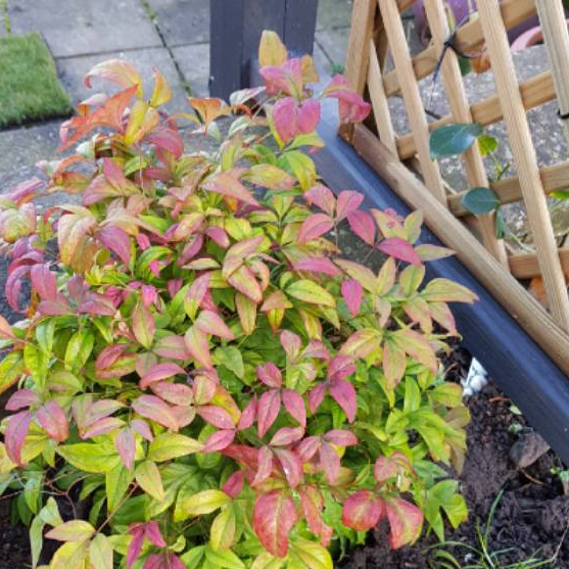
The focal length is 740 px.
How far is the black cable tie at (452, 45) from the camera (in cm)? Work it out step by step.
Edge pixels: (449, 6), (433, 82)
Real size ≈ 16.5 cm
Size in pixels = √((449 - 433)² + (82 - 6)²) = 78 px
Distance from the camera = focal length · real size / size in pixels = 740 · 16.5 / 78 = 156.5 cm
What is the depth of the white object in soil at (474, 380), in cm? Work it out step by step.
Edge pixels: (479, 362), (464, 397)
Real size ≈ 11.0 cm
Size in pixels = √((479 - 464)² + (397 - 362)²) = 38 px
Distance from the camera = focal length · real size / size in pixels = 740 · 11.0 / 38 = 214.2 cm
